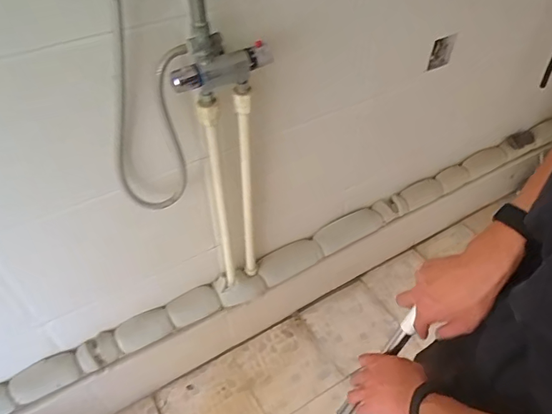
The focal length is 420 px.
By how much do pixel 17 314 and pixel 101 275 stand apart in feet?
0.626

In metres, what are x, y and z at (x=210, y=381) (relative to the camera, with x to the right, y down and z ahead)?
(-0.226, 0.599, 1.428)

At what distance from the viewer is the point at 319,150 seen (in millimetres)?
1148

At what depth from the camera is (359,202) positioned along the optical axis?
1.404 metres

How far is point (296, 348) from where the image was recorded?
1512mm

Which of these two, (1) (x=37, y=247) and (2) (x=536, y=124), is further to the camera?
(2) (x=536, y=124)

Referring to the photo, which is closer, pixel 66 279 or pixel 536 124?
pixel 66 279

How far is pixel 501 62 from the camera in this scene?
4.197 feet

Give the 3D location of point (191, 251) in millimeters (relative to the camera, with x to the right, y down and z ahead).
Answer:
(-223, 120, 1109)

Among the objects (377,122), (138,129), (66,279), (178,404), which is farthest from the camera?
(178,404)

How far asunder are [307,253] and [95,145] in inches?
29.12

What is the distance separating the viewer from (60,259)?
2.962ft

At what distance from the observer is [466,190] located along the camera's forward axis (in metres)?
1.627

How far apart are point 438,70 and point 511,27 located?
23.2cm

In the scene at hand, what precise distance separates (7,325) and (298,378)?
2.949 ft

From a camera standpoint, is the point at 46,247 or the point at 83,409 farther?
the point at 83,409

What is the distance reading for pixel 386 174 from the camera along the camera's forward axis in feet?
4.645

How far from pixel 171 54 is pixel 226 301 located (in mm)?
733

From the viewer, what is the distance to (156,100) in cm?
78.8

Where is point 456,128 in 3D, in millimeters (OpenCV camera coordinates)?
(605, -259, 1432)

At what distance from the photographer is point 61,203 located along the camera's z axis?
0.814m

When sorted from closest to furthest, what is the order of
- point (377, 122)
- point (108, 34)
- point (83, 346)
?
point (108, 34) < point (83, 346) < point (377, 122)

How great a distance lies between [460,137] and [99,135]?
121.1 cm
